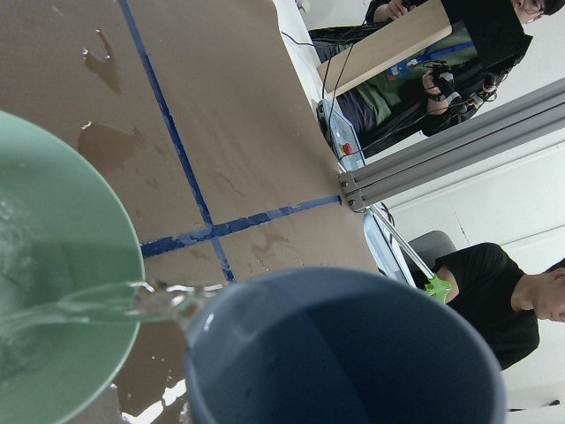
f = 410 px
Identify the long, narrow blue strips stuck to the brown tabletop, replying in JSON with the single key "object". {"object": "tape"}
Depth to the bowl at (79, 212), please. 195 mm
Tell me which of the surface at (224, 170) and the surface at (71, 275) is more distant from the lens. the surface at (224, 170)
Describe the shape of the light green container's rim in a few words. round, curved
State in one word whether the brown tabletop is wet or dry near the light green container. wet
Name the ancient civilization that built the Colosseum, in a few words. the ancient Romans
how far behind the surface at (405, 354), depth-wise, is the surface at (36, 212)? 62 mm
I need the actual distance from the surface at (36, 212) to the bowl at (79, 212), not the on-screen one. 19 mm
